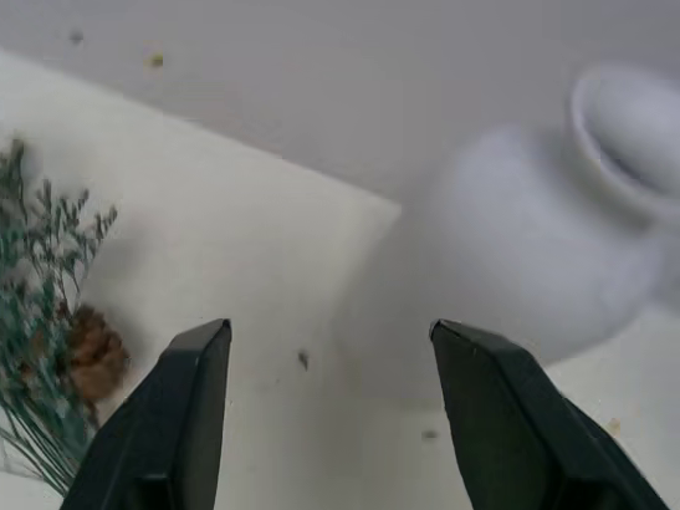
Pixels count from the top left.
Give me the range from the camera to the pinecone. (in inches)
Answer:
7.6 in
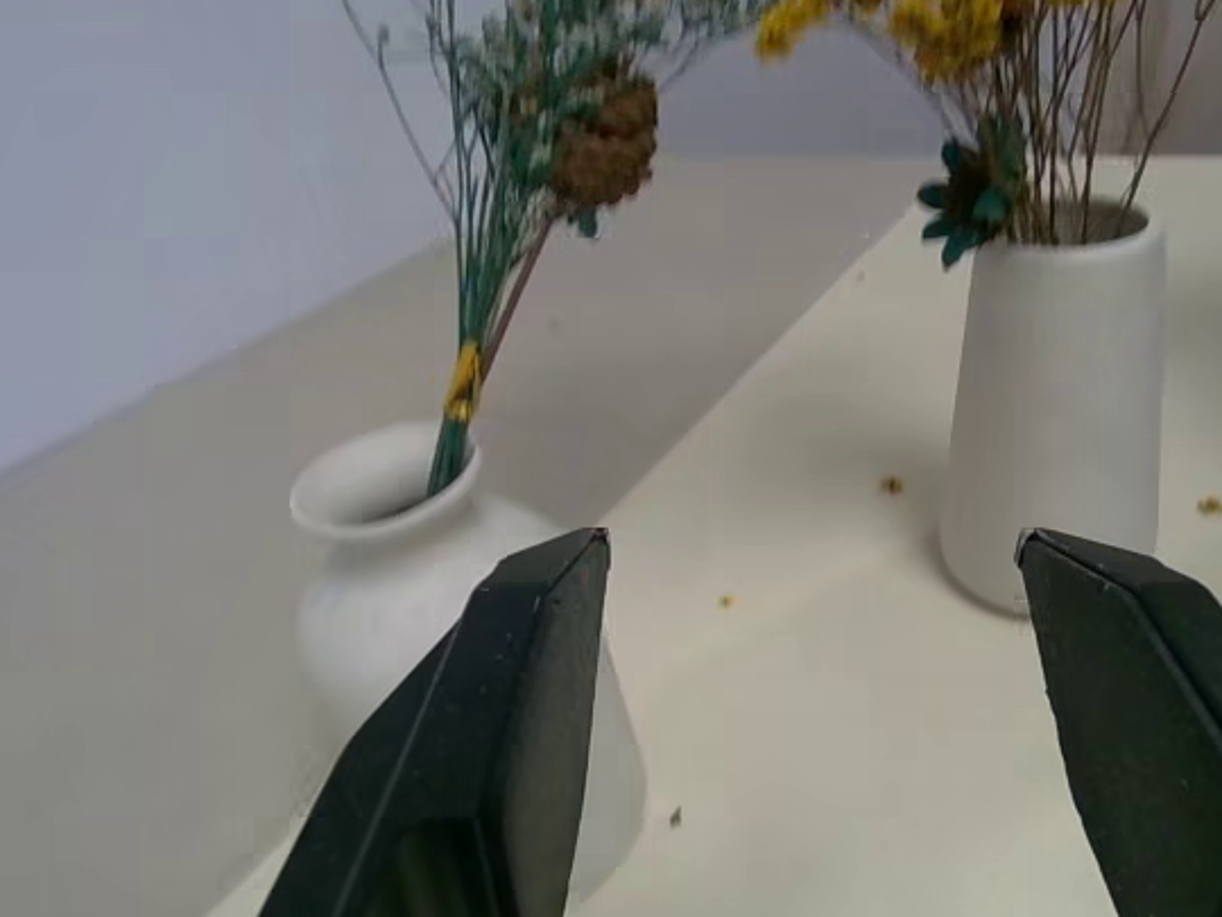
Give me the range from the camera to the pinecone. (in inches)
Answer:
8.2 in
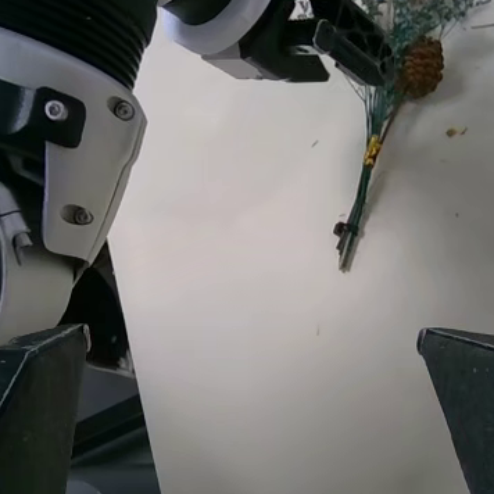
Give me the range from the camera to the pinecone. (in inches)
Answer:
13.5 in
